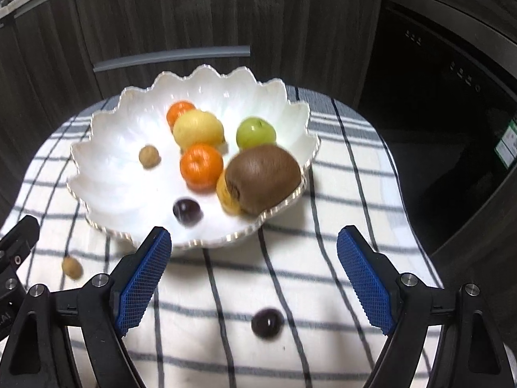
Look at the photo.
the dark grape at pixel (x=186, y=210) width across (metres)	0.027
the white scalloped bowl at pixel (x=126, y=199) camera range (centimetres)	26.1
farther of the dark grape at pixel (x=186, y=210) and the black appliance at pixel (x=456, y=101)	black appliance
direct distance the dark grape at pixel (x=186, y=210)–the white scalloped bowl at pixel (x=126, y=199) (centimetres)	8.8
